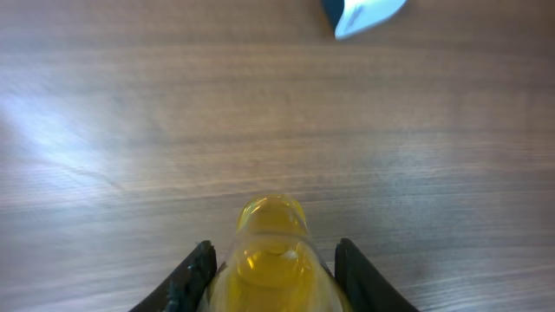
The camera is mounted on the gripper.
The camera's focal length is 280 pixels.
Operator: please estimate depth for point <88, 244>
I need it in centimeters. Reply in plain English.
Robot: About 25.3 centimeters from the camera.
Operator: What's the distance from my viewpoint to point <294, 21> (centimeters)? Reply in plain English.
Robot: 30.2 centimeters.
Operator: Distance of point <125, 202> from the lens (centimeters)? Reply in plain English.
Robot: It's about 26.1 centimeters away.
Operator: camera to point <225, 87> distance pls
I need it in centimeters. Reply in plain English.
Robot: The camera is 28.4 centimeters from point <225, 87>.
